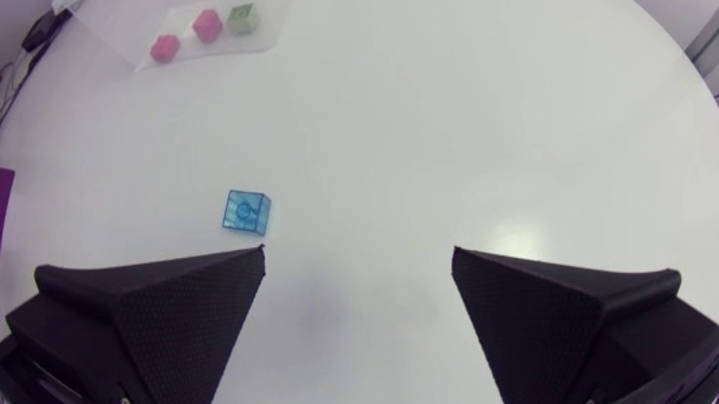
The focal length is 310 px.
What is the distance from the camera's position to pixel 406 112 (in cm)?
26.9

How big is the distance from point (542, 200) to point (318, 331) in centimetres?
21.7

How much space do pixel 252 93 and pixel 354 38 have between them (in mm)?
126

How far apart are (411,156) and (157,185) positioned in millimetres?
256

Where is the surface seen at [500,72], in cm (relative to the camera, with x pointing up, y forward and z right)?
(13.3, 27.5, 14.8)

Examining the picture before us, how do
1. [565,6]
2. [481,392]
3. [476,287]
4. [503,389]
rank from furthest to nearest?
1. [565,6]
2. [481,392]
3. [476,287]
4. [503,389]

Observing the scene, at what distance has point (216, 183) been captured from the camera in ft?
0.870

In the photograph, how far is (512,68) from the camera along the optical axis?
0.276 metres

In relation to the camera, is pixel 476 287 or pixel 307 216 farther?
pixel 307 216

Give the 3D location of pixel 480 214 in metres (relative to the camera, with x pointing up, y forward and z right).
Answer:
(-0.011, 0.239, 0.099)

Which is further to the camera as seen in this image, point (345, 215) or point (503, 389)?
point (345, 215)

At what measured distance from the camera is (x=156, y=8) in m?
0.220

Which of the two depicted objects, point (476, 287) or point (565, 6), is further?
point (565, 6)

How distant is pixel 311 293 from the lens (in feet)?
0.762

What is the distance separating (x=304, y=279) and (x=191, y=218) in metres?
0.124

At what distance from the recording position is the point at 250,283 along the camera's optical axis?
0.096 metres

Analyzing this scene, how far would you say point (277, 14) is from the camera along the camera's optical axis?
28.9 cm

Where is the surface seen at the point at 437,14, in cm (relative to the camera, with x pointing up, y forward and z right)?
(21.9, 30.4, 9.2)

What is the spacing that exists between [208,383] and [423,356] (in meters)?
0.185

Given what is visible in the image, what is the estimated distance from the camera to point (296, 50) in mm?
301

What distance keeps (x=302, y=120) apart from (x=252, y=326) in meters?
0.187

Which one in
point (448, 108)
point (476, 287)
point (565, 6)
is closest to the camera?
point (476, 287)

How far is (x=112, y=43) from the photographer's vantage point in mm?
266
